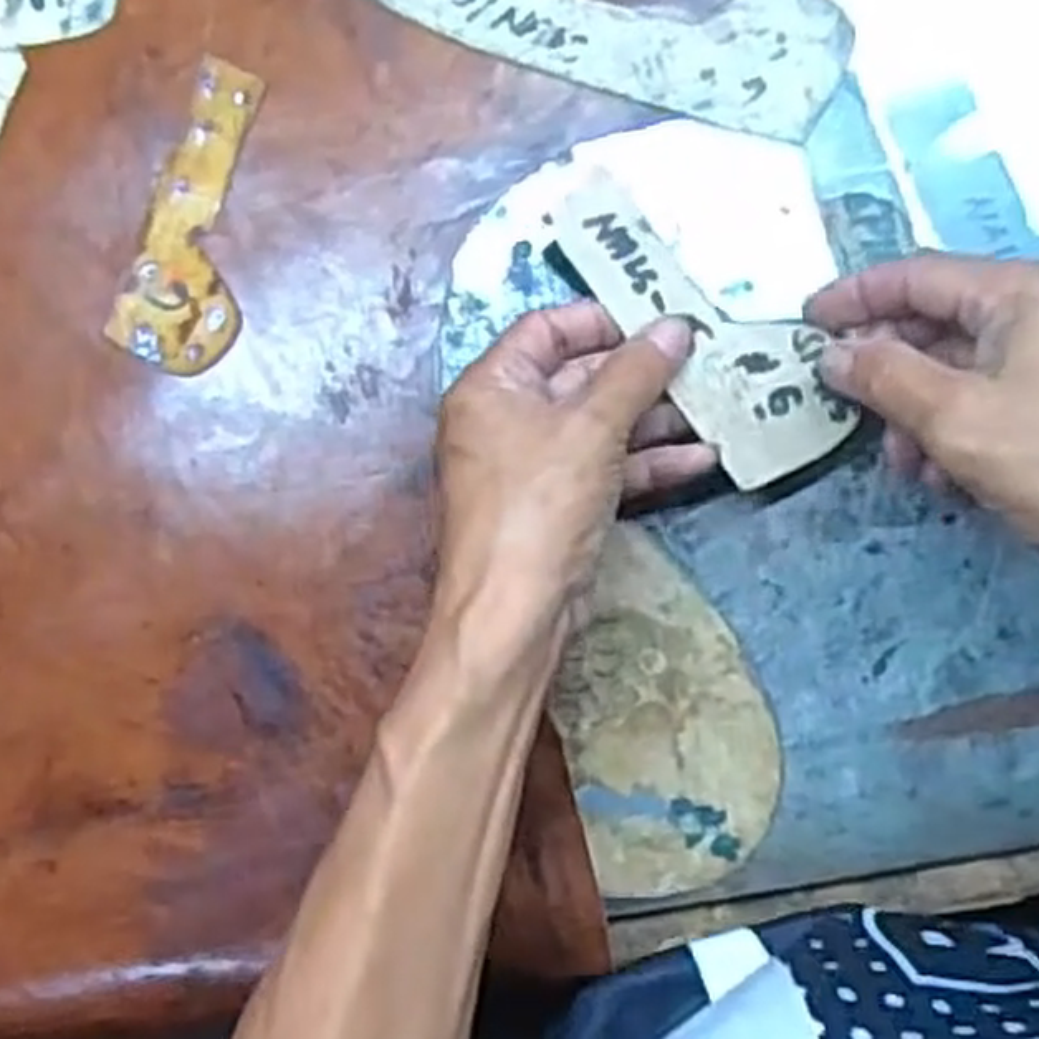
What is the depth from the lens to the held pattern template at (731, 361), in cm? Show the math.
Opposite edges: (597, 168), (816, 462)
True span parallel to the image plane ≈ 12.8 cm
Span in the image = √((816 − 597)² + (462 − 168)²) = 367 px
Focal length ≈ 1200 px
Depth = focal length × true span / span in the image = 1200 × 12.8 / 367 = 41.9 cm
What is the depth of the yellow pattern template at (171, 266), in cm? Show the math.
Opposite edges: (261, 80), (158, 365)
True span parallel to the image plane ≈ 11.8 cm
Span in the image = √((261 − 158)² + (365 − 80)²) = 303 px
Depth = focal length × true span / span in the image = 1200 × 11.8 / 303 = 46.7 cm
